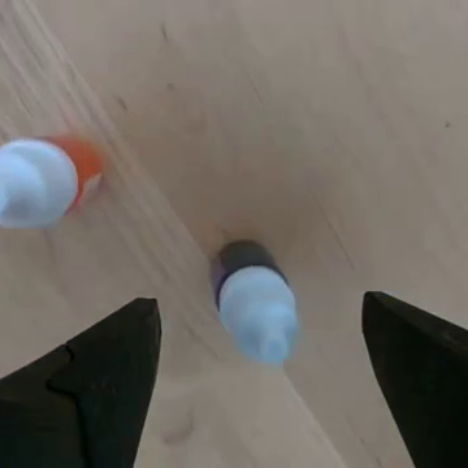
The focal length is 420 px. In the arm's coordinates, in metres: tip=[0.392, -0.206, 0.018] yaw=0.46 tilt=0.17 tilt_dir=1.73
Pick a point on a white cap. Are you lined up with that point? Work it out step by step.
White cap: pixel (252, 302)
Spot straight below the gripper: (263, 307)
Offset right in the picture ~ -0.005 m
Offset up in the picture ~ 0.007 m
Picture right, in the arm's axes = (cos(yaw), sin(yaw)) = (cos(0.46), sin(0.46)) = (0.896, 0.444)
Picture up, in the arm's axes = (-sin(yaw), cos(yaw)) = (-0.444, 0.896)
Move = offset right * picture right + offset up * picture up = -0.005 * (0.896, 0.444) + 0.007 * (-0.444, 0.896) = (-0.008, 0.004) m
Target = tip + move = (0.392, -0.206) + (-0.008, 0.004) = (0.384, -0.202) m
Length of the move = sqrt((-0.008)**2 + 0.004**2) = 0.009 m
Lined up (within 0.02 m)? 0.009 < 0.02, so yes
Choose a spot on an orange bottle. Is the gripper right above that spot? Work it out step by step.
Orange bottle: pixel (34, 182)
Spot straight below the gripper: (263, 307)
Offset right in the picture ~ -0.047 m
Offset up in the picture ~ 0.033 m
Picture right, in the arm's axes = (cos(yaw), sin(yaw)) = (cos(0.46), sin(0.46)) = (0.896, 0.444)
Picture up, in the arm's axes = (-sin(yaw), cos(yaw)) = (-0.444, 0.896)
Move = offset right * picture right + offset up * picture up = -0.047 * (0.896, 0.444) + 0.033 * (-0.444, 0.896) = (-0.057, 0.009) m
Target = tip + move = (0.392, -0.206) + (-0.057, 0.009) = (0.335, -0.197) m
Length of the move = sqrt((-0.057)**2 + 0.009**2) = 0.058 m
Lined up (within 0.02 m)? 0.058 >= 0.02, so no
